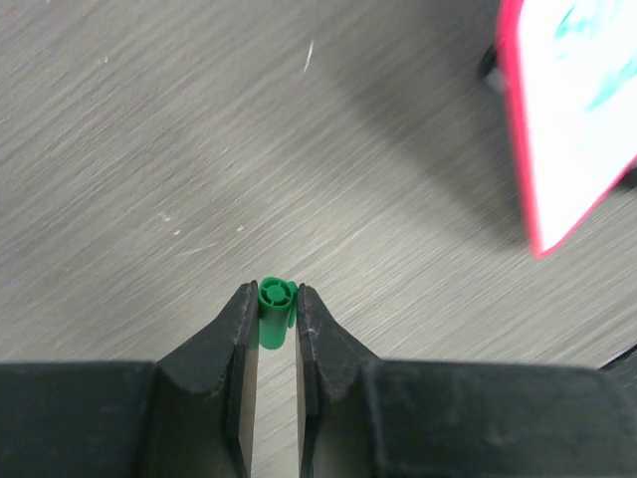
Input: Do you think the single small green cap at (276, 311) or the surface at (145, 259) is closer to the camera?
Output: the single small green cap at (276, 311)
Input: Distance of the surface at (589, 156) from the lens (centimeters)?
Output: 29.5 centimeters
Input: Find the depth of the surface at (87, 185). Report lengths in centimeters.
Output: 36.3 centimeters
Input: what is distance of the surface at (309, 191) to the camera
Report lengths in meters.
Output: 0.377 meters
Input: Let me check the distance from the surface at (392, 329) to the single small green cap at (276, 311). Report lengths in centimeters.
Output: 26.4 centimeters
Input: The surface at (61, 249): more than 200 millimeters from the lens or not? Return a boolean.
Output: true
